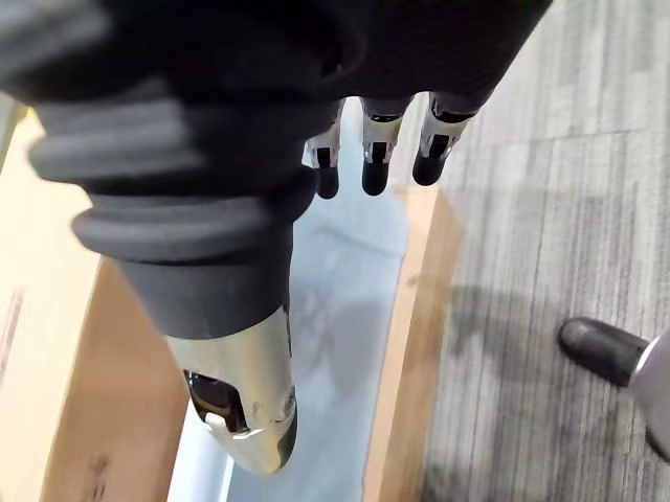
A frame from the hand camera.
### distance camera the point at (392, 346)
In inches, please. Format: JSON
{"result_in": 19.3}

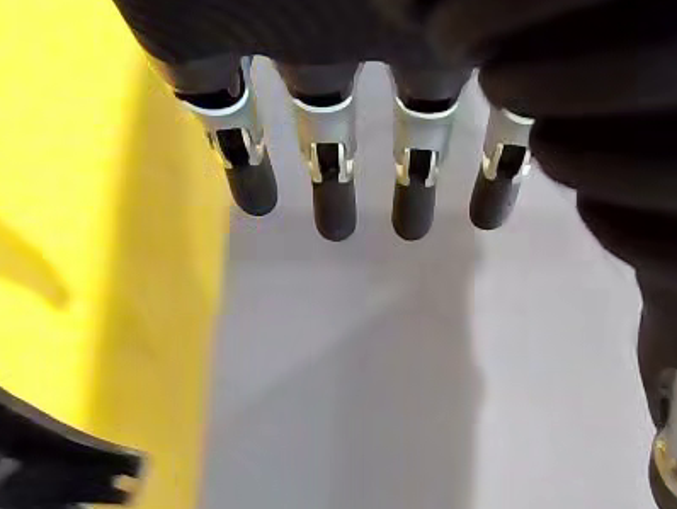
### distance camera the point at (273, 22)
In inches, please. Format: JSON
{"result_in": 2.9}

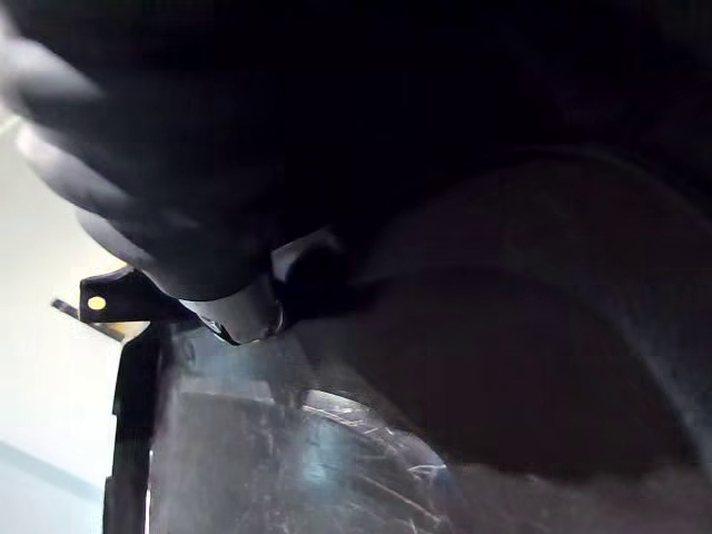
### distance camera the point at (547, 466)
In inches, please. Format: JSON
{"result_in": 3.2}

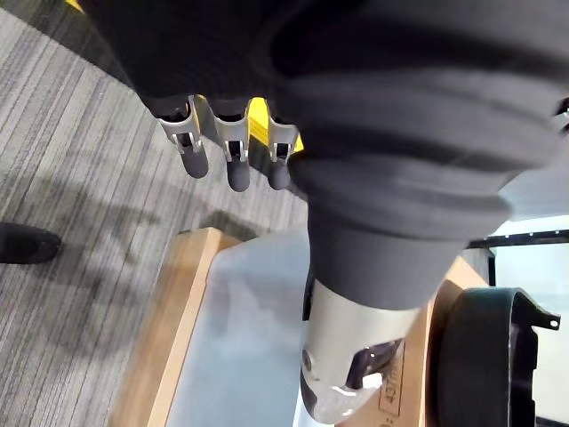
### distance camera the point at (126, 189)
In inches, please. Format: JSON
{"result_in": 22.7}

